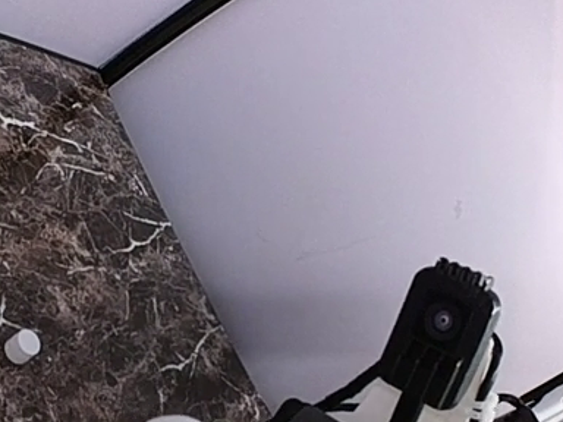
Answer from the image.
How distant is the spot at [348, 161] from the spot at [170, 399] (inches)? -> Roughly 17.3 in.
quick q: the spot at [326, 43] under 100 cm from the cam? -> Yes.
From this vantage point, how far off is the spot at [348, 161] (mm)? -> It's 774 mm away.
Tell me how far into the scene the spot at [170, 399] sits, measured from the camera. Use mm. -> Estimated at 535 mm.
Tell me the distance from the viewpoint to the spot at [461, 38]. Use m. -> Somewhere near 0.723 m.
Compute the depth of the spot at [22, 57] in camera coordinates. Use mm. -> The spot at [22, 57] sits about 607 mm away.
